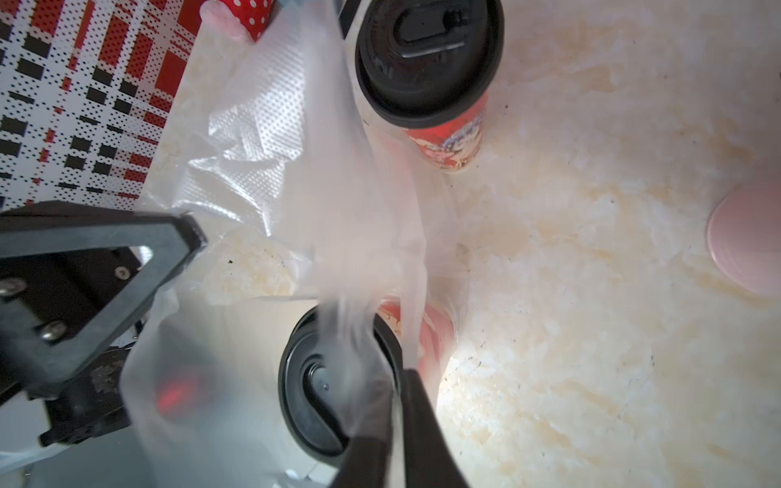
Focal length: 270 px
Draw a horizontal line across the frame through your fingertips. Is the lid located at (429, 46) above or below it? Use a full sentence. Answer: The lid located at (429, 46) appears above the fingertips in the frame.
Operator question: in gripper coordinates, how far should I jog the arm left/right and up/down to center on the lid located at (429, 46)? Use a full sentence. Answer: The sideways and vertical offset from the gripper's axis to the lid located at (429, 46) is 18 millimetres right and 109 millimetres up.
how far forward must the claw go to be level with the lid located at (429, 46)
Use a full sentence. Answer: Along where the gripper points, the separation between its tips and the lid located at (429, 46) is 112 millimetres.
